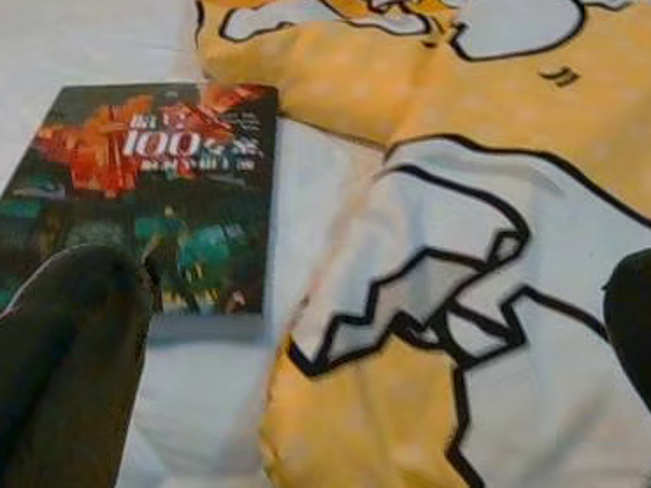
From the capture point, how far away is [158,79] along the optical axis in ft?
1.65

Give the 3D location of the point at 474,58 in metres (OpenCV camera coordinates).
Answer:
(0.088, -0.109, 0.414)

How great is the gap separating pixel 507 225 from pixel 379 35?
0.20 metres

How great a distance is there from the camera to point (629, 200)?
34.9 centimetres

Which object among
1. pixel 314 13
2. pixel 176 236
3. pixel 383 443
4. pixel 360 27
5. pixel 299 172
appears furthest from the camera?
pixel 314 13

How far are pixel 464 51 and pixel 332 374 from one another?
0.744ft

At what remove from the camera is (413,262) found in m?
0.32

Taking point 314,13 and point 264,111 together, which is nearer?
point 264,111

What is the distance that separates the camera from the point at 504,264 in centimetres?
32.0

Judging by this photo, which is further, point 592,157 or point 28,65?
point 28,65

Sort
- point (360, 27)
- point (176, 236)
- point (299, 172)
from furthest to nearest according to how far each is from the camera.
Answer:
point (360, 27) > point (299, 172) > point (176, 236)

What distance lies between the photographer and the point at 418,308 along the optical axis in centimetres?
30.7

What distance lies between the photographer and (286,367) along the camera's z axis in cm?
29.3

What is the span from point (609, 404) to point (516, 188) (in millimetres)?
110

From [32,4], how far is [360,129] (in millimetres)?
367

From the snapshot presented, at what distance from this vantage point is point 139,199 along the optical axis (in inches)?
14.45

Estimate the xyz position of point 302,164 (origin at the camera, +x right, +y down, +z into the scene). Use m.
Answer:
(-0.013, -0.047, 0.416)

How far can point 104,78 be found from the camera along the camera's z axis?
1.655 ft

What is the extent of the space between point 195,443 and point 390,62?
26.4 centimetres

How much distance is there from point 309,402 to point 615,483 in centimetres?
12.5

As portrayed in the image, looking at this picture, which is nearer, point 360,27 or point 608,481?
point 608,481

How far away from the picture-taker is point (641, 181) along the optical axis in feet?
1.16

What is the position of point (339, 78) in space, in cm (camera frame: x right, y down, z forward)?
(0.9, -10.5, 44.5)
